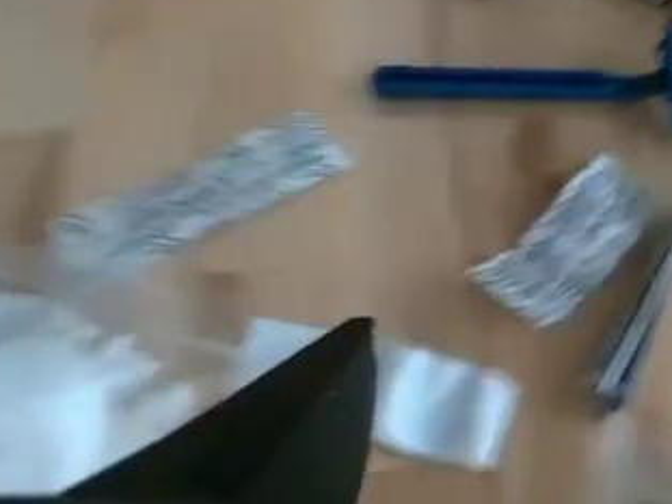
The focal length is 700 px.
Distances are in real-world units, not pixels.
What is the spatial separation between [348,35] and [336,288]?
0.10 m

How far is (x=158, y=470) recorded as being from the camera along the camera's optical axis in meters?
0.07

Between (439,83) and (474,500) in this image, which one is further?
(439,83)

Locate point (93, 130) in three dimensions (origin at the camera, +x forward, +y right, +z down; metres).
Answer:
(0.252, -0.079, -0.041)

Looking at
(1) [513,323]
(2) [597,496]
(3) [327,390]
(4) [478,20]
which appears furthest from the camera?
(4) [478,20]

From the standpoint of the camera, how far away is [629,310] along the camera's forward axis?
20.5 cm

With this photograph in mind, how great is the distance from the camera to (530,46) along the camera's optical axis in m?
0.26

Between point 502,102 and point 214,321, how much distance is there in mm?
123

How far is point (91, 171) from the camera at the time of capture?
245 millimetres

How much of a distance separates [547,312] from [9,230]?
0.17 m

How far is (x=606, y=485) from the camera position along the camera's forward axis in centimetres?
18.5

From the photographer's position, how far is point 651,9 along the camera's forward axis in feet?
0.86

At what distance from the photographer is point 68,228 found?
0.771 feet

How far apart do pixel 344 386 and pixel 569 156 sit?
0.17 meters

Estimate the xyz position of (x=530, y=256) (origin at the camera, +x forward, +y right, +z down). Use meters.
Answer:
(0.214, 0.061, 0.001)

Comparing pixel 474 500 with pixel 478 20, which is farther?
pixel 478 20

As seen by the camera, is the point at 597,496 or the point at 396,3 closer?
the point at 597,496

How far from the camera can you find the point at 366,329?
102 millimetres

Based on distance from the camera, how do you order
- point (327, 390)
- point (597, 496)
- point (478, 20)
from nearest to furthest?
point (327, 390), point (597, 496), point (478, 20)

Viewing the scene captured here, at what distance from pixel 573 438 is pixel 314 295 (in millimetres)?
87

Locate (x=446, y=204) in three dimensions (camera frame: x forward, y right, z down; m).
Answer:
(0.229, 0.037, -0.016)

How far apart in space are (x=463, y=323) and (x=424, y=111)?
3.19 inches

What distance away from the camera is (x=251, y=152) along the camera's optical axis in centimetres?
24.3
